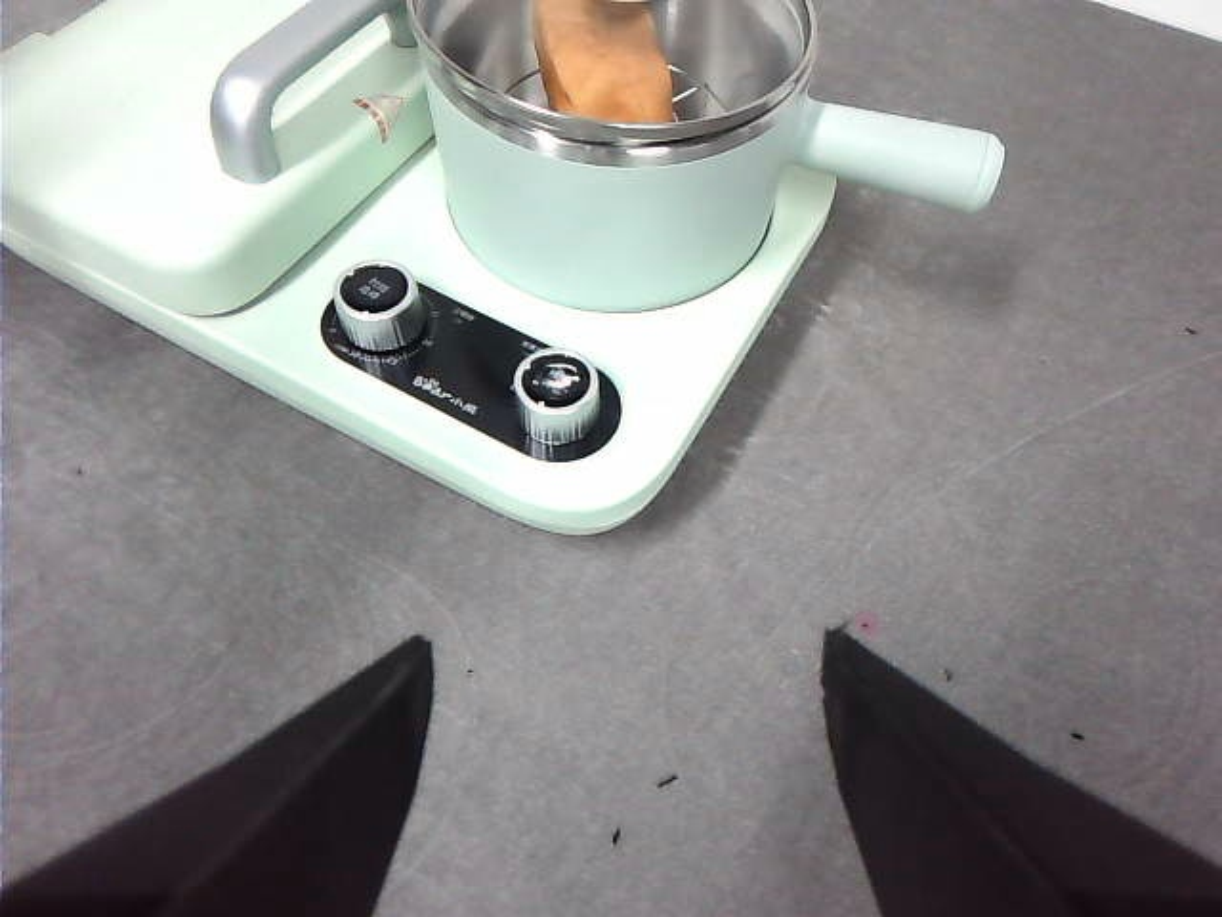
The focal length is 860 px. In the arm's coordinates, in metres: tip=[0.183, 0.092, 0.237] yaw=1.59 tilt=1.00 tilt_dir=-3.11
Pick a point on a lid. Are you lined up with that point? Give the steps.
Lid: at (121, 195)
Where the gripper would land if lowered straight down: (624, 909)
Error right in the image ≈ -0.206 m
Error up in the image ≈ 0.236 m
Image right, in the arm's axes = (cos(yaw), sin(yaw)) = (cos(1.59), sin(1.59)) = (-0.019, 1.000)
Image up, in the arm's axes = (-sin(yaw), cos(yaw)) = (-1.000, -0.019)
Move = error right · image right + error up · image up = -0.206 · (-0.019, 1.000) + 0.236 · (-1.000, -0.019) = (-0.232, -0.210) m
Goal = tip + move = (0.183, 0.092) + (-0.232, -0.210) = (-0.049, -0.118) m
Distance to move = √((-0.232)² + (-0.210)²) = 0.313 m
Lined up (within 0.02 m)? 0.313 ≥ 0.02, so no
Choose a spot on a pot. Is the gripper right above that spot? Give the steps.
Pot: at (596, 214)
Where the gripper would land if lowered straight down: (624, 909)
Error right in the image ≈ -0.015 m
Error up in the image ≈ 0.216 m
Image right, in the arm's axes = (cos(yaw), sin(yaw)) = (cos(1.59), sin(1.59)) = (-0.019, 1.000)
Image up, in the arm's axes = (-sin(yaw), cos(yaw)) = (-1.000, -0.019)
Move = error right · image right + error up · image up = -0.015 · (-0.019, 1.000) + 0.216 · (-1.000, -0.019) = (-0.216, -0.019) m
Goal = tip + move = (0.183, 0.092) + (-0.216, -0.019) = (-0.033, 0.073) m
Distance to move = √((-0.216)² + (-0.019)²) = 0.217 m
Lined up (within 0.02 m)? 0.217 ≥ 0.02, so no
